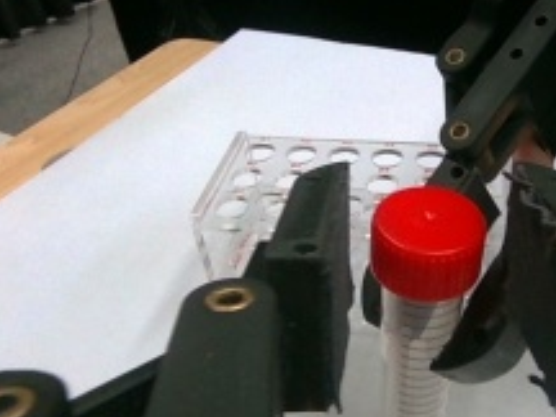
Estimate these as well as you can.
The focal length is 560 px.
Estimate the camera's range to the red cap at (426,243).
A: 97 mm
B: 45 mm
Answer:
A: 97 mm
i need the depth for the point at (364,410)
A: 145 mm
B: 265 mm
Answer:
B: 265 mm
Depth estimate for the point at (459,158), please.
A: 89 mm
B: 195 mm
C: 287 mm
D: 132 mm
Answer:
D: 132 mm
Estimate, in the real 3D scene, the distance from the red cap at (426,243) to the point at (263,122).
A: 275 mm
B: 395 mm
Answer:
B: 395 mm
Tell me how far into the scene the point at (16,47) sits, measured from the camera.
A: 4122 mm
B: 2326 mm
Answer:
B: 2326 mm
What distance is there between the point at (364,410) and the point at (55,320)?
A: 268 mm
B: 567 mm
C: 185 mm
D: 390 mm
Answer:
C: 185 mm
